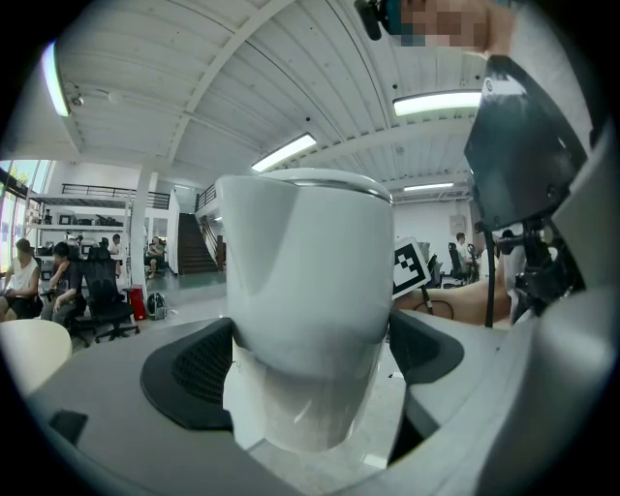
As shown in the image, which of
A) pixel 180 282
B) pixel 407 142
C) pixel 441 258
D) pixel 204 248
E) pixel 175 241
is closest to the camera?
pixel 407 142

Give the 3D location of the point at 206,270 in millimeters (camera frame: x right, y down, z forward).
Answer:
(-3003, 640, 3656)

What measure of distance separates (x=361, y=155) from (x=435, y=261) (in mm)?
1974

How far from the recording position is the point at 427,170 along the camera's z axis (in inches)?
89.95

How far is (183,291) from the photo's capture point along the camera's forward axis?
2043 millimetres

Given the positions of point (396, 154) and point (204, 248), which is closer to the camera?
point (396, 154)

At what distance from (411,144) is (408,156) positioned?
33.6 centimetres

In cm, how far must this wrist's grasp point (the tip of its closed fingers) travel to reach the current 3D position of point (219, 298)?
311.9

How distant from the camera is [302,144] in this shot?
142.0cm

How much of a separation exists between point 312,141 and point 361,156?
1215 mm

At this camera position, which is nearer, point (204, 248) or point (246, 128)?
point (246, 128)

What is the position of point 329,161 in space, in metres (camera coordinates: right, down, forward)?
(0.334, -1.548, 2.336)

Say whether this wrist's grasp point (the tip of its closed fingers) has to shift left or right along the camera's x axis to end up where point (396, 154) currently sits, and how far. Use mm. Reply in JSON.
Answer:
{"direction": "right", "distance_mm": 1410}

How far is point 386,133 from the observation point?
4.783 ft

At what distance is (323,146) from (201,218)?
210.65 inches

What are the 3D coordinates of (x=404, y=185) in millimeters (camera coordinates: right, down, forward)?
(2123, -1438, 2825)

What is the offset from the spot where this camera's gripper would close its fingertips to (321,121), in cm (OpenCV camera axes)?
(11.4, -157.8, 130.3)

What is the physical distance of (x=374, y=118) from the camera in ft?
4.263

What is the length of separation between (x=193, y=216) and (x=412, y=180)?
23.880 feet

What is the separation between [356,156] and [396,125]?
869 mm

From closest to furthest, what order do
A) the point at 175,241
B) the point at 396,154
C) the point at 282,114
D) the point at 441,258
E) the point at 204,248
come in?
the point at 282,114, the point at 396,154, the point at 175,241, the point at 441,258, the point at 204,248

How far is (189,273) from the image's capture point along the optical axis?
318.4 centimetres

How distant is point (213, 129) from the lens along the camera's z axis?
52.36 inches

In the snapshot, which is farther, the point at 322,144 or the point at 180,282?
the point at 180,282

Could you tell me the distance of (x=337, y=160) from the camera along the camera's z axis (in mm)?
2295

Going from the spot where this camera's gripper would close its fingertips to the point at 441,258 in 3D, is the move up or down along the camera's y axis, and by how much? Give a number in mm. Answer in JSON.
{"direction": "down", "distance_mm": 231}

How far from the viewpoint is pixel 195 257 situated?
3654 mm
